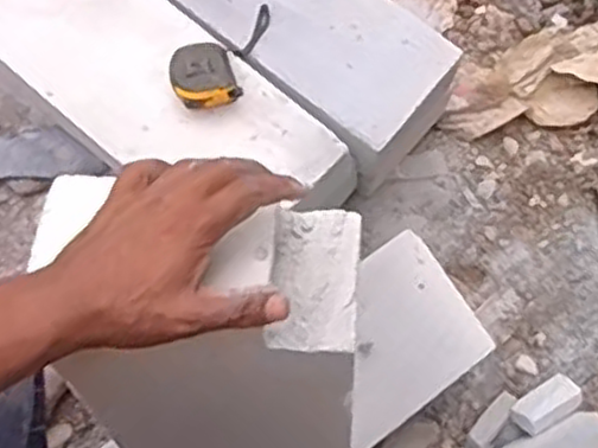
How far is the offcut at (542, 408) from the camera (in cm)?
121.8
